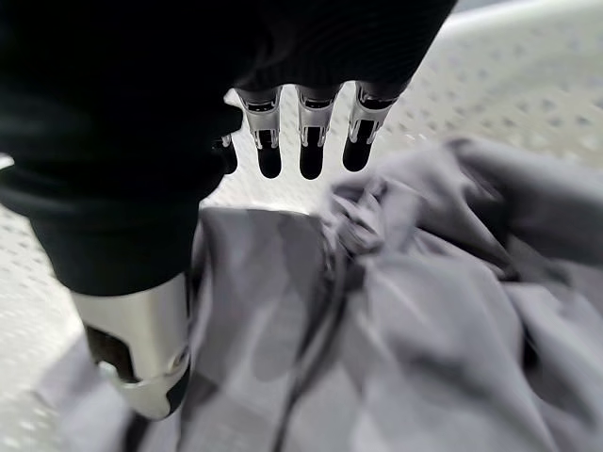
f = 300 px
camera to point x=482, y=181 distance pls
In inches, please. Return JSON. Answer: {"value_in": 6.2}
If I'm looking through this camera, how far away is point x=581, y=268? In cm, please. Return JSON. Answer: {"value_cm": 13.8}
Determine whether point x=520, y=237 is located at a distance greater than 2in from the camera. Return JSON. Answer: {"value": true}
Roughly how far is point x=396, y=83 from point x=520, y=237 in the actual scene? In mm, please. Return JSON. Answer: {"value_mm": 121}
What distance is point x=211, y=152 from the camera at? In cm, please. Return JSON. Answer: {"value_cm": 6.7}
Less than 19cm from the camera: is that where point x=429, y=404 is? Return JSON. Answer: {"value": true}
